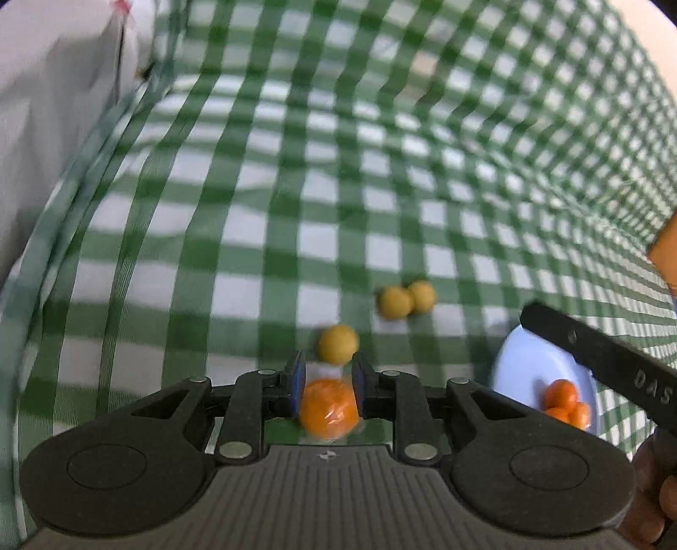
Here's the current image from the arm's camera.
depth check: the round orange fruit @ column 329, row 407 vs the single yellow fruit @ column 338, row 344, which is farther
The single yellow fruit.
How far back from the spot at column 331, row 334 is the spot at column 409, row 228 along the optical axis, in inches?
3.6 inches.
Find which of the spot at column 199, row 84 and the pale blue round plate @ column 528, row 368 lies farther from the camera.
The spot at column 199, row 84.
Compute the depth of the spot at column 328, row 397 in camera coordinates. Use inches.
6.7 inches.
What is the distance between the camera and the spot at column 196, row 73, in inches?
12.6 inches.
Is it the spot at column 532, row 185 or the spot at column 163, row 144 that's farther from the camera?
The spot at column 532, row 185.
